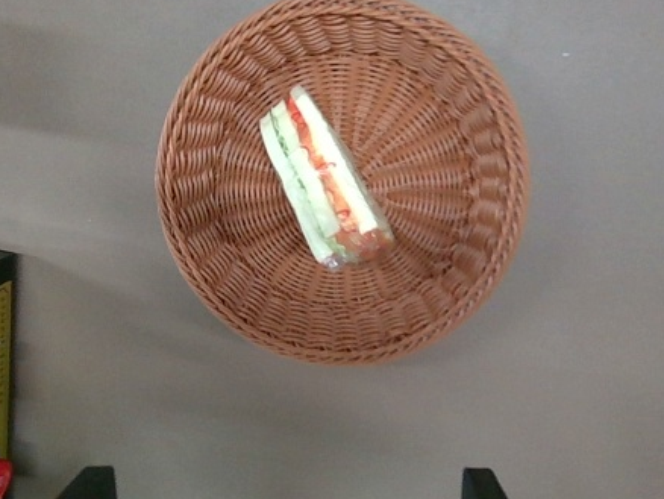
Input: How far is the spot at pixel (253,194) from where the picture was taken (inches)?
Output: I'd say 20.2 inches.
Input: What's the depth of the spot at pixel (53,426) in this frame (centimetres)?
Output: Close to 59.1 centimetres.
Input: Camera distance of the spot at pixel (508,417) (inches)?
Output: It's roughly 22.3 inches from the lens.
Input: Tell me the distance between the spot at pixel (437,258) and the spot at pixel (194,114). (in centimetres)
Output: Close to 23.4 centimetres.
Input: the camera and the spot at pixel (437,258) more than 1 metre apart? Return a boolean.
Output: false
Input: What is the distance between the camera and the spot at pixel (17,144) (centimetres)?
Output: That's 52.3 centimetres.
